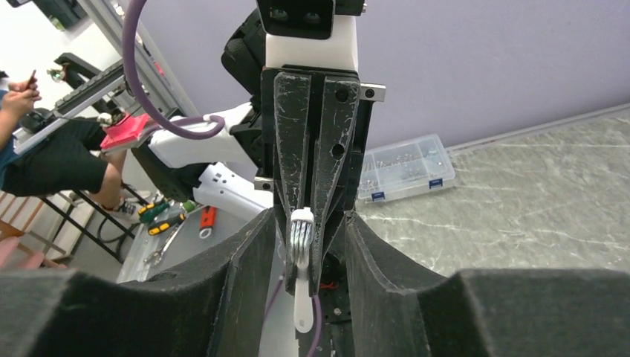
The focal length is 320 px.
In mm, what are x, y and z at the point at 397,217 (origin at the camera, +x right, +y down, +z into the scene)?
(157, 82, 656)

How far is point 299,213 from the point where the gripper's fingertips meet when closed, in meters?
0.03

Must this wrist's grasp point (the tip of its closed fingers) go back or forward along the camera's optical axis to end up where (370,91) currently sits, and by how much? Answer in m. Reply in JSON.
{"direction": "forward", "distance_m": 0.059}

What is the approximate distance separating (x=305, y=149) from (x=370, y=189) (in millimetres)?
503

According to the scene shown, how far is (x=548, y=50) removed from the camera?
2.071 feet

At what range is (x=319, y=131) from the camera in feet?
0.64

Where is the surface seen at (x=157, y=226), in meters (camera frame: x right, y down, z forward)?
(-0.424, 0.128, 0.831)

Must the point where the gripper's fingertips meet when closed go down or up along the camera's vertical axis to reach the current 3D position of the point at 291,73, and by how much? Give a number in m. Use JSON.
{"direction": "up", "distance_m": 0.078}

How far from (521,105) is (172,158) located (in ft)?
2.38

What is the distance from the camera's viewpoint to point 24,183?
4.646ft

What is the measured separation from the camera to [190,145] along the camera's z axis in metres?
0.42

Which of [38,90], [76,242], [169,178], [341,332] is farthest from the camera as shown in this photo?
[76,242]

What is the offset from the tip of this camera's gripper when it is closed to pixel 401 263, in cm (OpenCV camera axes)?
(2.7, 0.4, -6.4)

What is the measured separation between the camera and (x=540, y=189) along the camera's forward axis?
0.60 meters

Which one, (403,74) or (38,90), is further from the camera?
(38,90)

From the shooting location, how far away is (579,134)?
66.3 cm

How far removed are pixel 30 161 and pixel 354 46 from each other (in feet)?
5.90

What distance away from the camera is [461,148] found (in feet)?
2.42

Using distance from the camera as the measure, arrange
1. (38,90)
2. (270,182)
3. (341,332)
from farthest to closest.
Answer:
(38,90) > (341,332) > (270,182)

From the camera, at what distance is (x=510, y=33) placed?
606 mm

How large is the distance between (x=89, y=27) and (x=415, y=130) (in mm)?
3797

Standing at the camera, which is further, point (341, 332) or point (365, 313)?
point (341, 332)

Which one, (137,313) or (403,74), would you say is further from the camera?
(403,74)

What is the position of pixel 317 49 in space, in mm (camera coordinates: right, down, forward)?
(-2, -74, 187)

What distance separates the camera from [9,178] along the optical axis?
1.40m

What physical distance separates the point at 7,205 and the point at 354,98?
8.610 feet

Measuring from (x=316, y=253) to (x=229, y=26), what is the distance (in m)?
0.54
